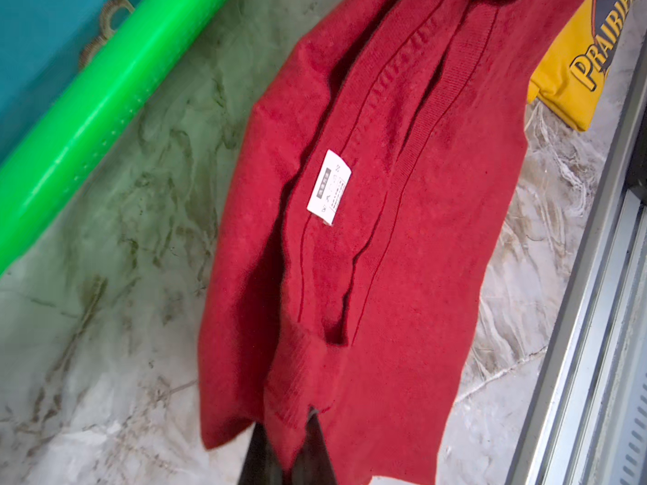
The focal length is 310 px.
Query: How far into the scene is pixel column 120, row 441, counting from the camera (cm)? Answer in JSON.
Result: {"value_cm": 15.9}
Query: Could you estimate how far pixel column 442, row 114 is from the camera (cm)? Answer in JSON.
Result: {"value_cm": 19.4}
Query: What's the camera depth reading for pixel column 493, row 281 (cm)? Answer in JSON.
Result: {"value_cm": 27.5}
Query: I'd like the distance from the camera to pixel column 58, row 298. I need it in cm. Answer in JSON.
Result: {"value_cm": 15.5}
